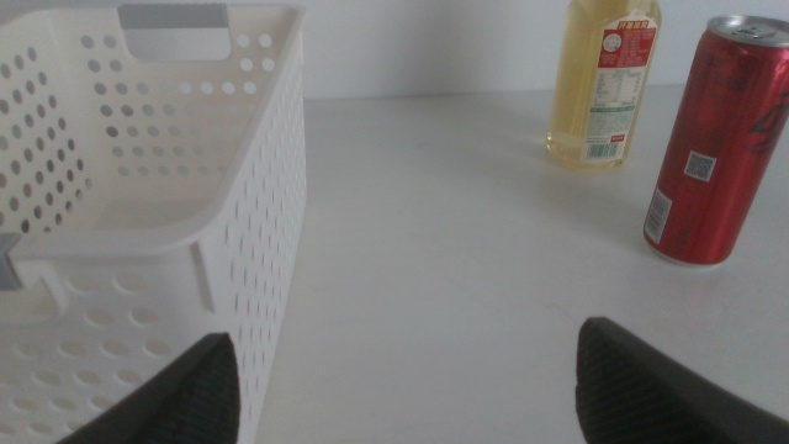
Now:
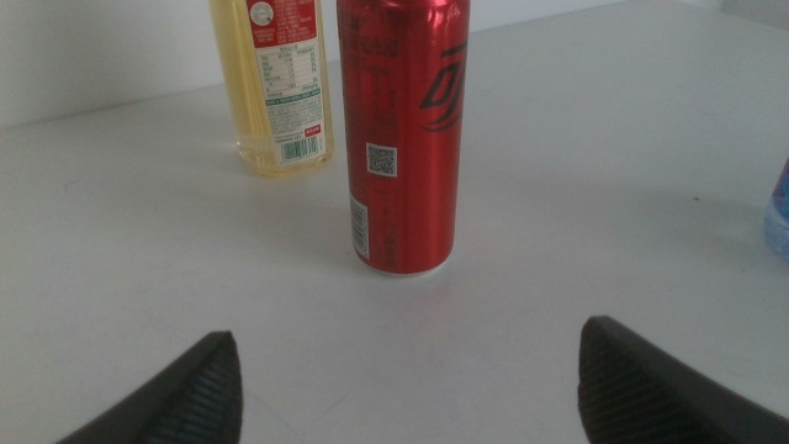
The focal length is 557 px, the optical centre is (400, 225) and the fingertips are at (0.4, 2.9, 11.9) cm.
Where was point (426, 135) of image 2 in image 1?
[744, 154]
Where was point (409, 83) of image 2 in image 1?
[745, 112]
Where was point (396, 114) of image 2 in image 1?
[726, 133]
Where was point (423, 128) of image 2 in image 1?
[744, 148]
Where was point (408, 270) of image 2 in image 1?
[690, 260]
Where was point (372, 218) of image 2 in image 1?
[674, 211]
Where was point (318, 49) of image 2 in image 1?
[643, 75]
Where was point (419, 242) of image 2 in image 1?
[707, 239]
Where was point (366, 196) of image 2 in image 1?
[675, 192]
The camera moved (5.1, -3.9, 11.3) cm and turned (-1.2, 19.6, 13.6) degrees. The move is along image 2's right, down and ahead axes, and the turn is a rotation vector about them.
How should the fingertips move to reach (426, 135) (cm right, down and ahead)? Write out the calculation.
In image 1: (744, 154)
Lens distortion: small
With the camera's turn undone = (744, 154) rotated by (1.2, -19.6, -13.6) degrees = (498, 103)
Shift in x = 498 - 426 = 72 px
Pixels from centre = 498 - 400 = 98 px
Depth = (focal length * move right - pixels from centre * move ahead) / shift = (557 * 5.1 - 98 * 11.3) / 72 = (2840.7 - 1107.4) / 72 = 1733.3 / 72 = 24.1 cm
Right of the camera = (x - centre x) * depth / focal length = (426 - 400) * 24.1 / 557 = 1.1 cm
Down from the camera = (y - centre y) * depth / focal length = (135 - 225) * 24.1 / 557 = -3.9 cm
Offset = (right, down, depth) - fingertips = (1.1, -3.9, 24.1) - (0.4, 2.9, 11.9) = (0.7, -6.8, 12.2) cm
Would closing now pinch that exact spot? no
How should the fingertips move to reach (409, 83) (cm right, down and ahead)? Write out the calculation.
In image 1: (745, 112)
Lens distortion: small
With the camera's turn undone = (745, 112) rotated by (1.2, -19.6, -13.6) degrees = (491, 67)
Shift in x = 491 - 409 = 82 px
Pixels from centre = 491 - 400 = 91 px
Depth = (focal length * move right - pixels from centre * move ahead) / shift = (557 * 5.1 - 91 * 11.3) / 82 = (2840.7 - 1028.3) / 82 = 1812.4 / 82 = 22.1 cm
Right of the camera = (x - centre x) * depth / focal length = (409 - 400) * 22.1 / 557 = 0.4 cm
Down from the camera = (y - centre y) * depth / focal length = (83 - 225) * 22.1 / 557 = -5.6 cm
Offset = (right, down, depth) - fingertips = (0.4, -5.6, 22.1) - (0.4, 2.9, 11.9) = (0.0, -8.5, 10.2) cm
Would closing now pinch that exact spot? no
